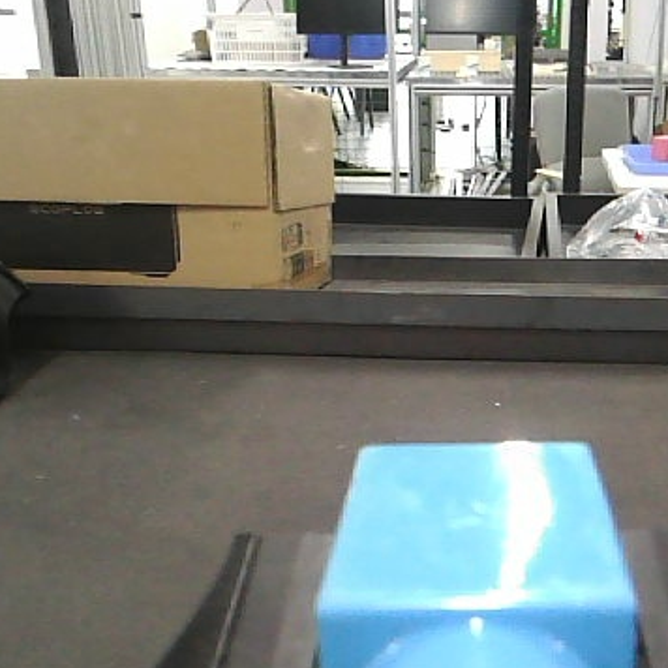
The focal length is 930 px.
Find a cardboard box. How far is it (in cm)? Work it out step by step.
Location: (72, 181)
Edge pixels: (101, 281), (102, 79)
Size in pixels = √((102 − 101)² + (281 − 79)²) = 202 px
Physical size ≈ 21.1 cm
Depth = focal length × physical size / size in pixels = 930 × 21.1 / 202 = 97.1 cm
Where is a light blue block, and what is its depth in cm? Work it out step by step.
Location: (477, 605)
Edge pixels: (319, 635), (635, 635)
Size in pixels = 635 − 319 = 316 px
Physical size ≈ 2.8 cm
Depth = focal length × physical size / size in pixels = 930 × 2.8 / 316 = 8.2 cm
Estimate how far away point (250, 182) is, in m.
0.97
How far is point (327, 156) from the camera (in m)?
1.14
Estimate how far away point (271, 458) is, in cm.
79.3
